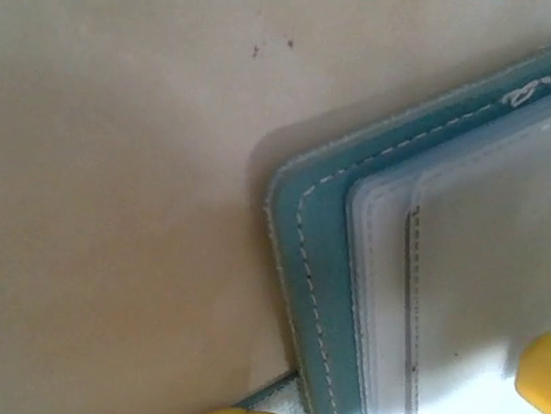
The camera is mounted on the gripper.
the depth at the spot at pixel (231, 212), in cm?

7.3

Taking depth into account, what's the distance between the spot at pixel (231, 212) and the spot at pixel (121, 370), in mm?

28

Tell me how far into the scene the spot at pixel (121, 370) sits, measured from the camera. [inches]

2.9

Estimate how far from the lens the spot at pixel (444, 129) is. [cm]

8.3

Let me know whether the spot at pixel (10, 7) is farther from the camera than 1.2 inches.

yes

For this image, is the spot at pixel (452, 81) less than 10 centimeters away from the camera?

yes

